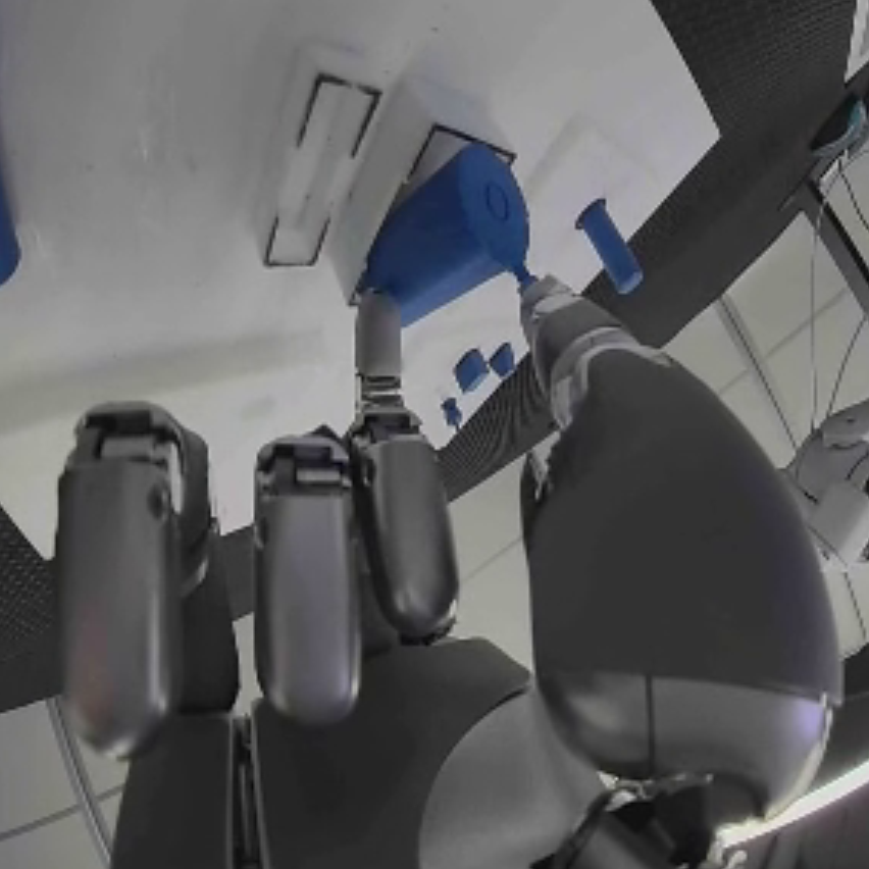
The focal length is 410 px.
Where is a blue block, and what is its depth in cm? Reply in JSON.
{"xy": [445, 240], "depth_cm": 11.9}
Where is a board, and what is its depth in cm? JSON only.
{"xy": [322, 169], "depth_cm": 10.5}
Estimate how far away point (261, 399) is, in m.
0.185
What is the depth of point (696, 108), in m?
0.198
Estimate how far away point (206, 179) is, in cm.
9.6
